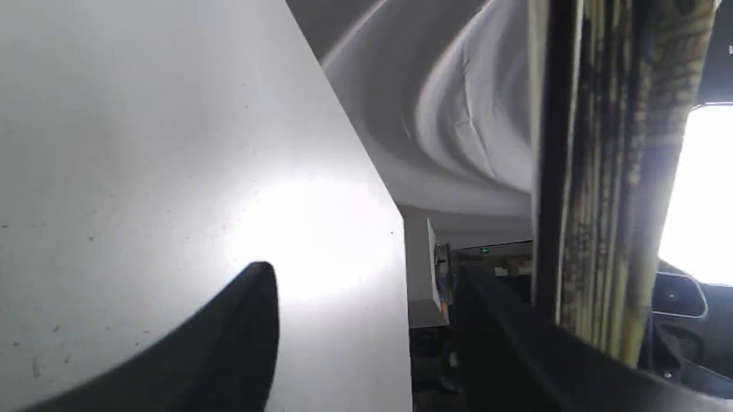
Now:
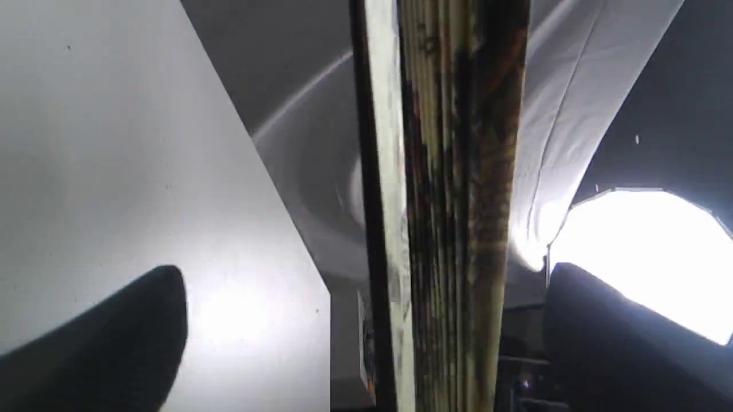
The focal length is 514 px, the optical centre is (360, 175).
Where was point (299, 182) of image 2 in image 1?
[364, 113]
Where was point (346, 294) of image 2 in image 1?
[416, 221]
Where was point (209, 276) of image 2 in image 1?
[290, 198]
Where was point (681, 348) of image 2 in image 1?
on the gripper
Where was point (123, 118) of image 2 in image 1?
[197, 38]
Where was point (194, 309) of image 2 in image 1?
[279, 229]
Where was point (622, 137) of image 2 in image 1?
[718, 47]
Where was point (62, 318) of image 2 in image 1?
[161, 232]
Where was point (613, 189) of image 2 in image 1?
[703, 104]
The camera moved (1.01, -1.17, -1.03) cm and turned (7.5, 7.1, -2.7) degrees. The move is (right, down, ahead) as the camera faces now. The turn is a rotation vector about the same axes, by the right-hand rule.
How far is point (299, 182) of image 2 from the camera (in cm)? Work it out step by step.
Same point in image 1: (364, 113)
Lens distortion: small
With the camera's turn undone = (364, 113) rotated by (-7.5, -7.1, 2.7) degrees = (302, 179)
Shift in x = 302 − 299 = 3 px, too small to triangulate
Estimated depth ≈ 185.2 cm
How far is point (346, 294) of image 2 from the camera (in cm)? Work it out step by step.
Same point in image 1: (416, 221)
Lens distortion: small
With the camera's turn undone = (416, 221) rotated by (-7.5, -7.1, 2.7) degrees = (349, 291)
Shift in x = 349 − 346 = 3 px, too small to triangulate
Estimated depth ≈ 247.5 cm
